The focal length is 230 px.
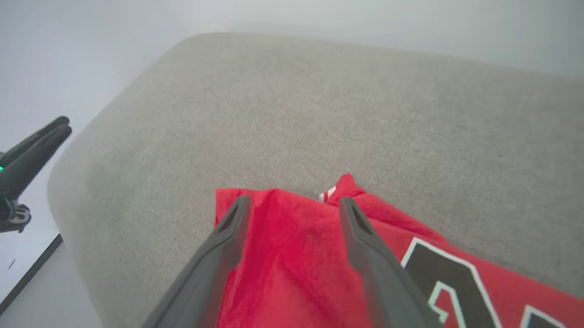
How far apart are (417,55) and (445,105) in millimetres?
96

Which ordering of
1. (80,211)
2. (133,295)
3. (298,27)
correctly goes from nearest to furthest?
(133,295) → (80,211) → (298,27)

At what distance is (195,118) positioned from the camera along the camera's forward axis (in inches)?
13.17

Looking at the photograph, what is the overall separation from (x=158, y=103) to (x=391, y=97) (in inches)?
15.25

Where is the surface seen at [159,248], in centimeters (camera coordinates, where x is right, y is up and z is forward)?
(-14.6, -9.5, 24.5)

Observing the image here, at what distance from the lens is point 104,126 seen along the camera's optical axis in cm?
44.0

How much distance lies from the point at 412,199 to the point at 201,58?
46.7 cm

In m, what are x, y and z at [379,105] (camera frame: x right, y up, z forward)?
(0.097, 0.064, 0.249)

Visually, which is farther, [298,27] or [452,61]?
[298,27]

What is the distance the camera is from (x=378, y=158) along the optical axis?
0.213 meters

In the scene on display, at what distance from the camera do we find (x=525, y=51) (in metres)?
0.321

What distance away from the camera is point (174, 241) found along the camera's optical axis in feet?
0.790

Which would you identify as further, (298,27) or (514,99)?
(298,27)

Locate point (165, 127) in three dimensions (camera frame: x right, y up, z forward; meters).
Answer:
(-0.197, 0.056, 0.350)

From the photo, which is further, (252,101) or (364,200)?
(252,101)

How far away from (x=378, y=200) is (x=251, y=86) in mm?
251

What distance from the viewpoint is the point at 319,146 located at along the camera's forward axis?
0.240 metres

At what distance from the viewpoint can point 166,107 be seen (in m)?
0.384

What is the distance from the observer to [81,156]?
41.4 centimetres

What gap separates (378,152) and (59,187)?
54.6 cm

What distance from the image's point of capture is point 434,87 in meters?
0.244

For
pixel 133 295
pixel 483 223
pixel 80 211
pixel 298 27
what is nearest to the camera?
pixel 483 223

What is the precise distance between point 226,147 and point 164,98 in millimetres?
220
